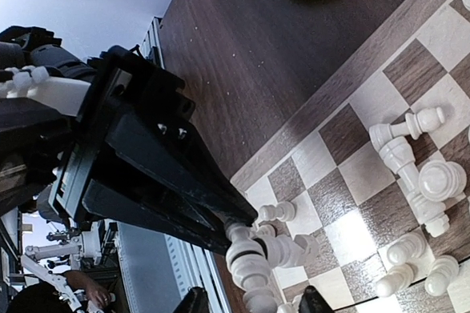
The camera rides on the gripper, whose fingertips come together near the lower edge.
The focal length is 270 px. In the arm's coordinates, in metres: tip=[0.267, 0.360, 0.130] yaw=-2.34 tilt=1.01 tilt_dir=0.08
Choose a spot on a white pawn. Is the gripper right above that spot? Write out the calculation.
White pawn: pixel (444, 271)
Going straight down, the gripper lands at: (252, 298)
Offset right in the picture ≈ 0.054 m
Offset up in the picture ≈ -0.002 m
Picture right, in the arm's axes = (cos(yaw), sin(yaw)) = (cos(-2.34), sin(-2.34)) = (-0.696, -0.718)
Picture up, in the arm's axes = (-sin(yaw), cos(yaw)) = (0.718, -0.696)
Move = offset right × picture right + offset up × picture up = 0.054 × (-0.696, -0.718) + (-0.002) × (0.718, -0.696) = (-0.039, -0.037) m
New position = tip + move = (0.267, 0.360) + (-0.039, -0.037) = (0.228, 0.323) m
Distance to move = √((-0.039)² + (-0.037)²) = 0.054 m
Lined up (within 0.02 m)? 0.054 ≥ 0.02, so no
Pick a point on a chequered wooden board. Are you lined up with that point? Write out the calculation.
Chequered wooden board: pixel (350, 201)
Going straight down, the gripper lands at: (252, 298)
Offset right in the picture ≈ -0.010 m, after correcting for the viewing angle (in raw pixels, the point is right of the landing spot)
Offset up in the picture ≈ 0.035 m
Picture right, in the arm's axes = (cos(yaw), sin(yaw)) = (cos(-2.34), sin(-2.34)) = (-0.696, -0.718)
Picture up, in the arm's axes = (-sin(yaw), cos(yaw)) = (0.718, -0.696)
Move = offset right × picture right + offset up × picture up = -0.010 × (-0.696, -0.718) + 0.035 × (0.718, -0.696) = (0.032, -0.017) m
New position = tip + move = (0.267, 0.360) + (0.032, -0.017) = (0.299, 0.343) m
Distance to move = √(0.032² + (-0.017)²) = 0.036 m
Lined up (within 0.02 m)? 0.036 ≥ 0.02, so no
